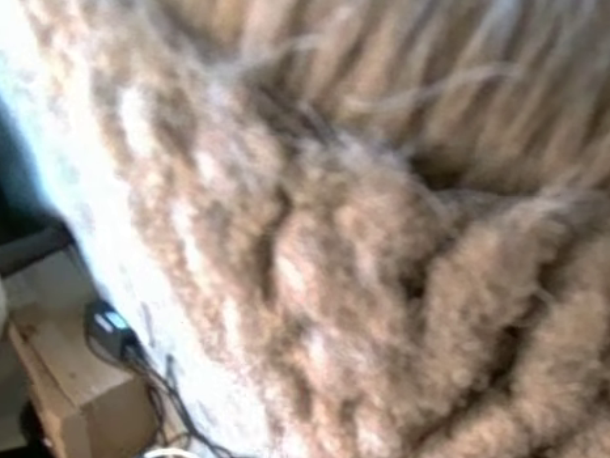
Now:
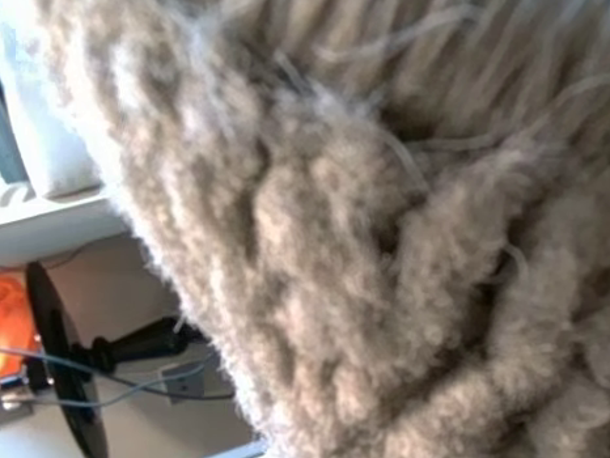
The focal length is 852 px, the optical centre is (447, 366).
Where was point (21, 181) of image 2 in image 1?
out of view
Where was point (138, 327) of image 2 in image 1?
out of view
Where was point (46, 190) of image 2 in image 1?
out of view
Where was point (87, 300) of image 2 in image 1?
out of view
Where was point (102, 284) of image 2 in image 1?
out of view
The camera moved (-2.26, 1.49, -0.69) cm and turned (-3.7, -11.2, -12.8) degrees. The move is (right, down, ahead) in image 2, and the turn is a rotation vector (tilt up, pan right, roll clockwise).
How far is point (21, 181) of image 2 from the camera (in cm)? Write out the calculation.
Same point in image 1: out of view, so can't triangulate
Depth ≈ 84.3 cm
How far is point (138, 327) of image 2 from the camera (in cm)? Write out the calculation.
Same point in image 1: out of view, so can't triangulate
Depth ≈ 107.8 cm
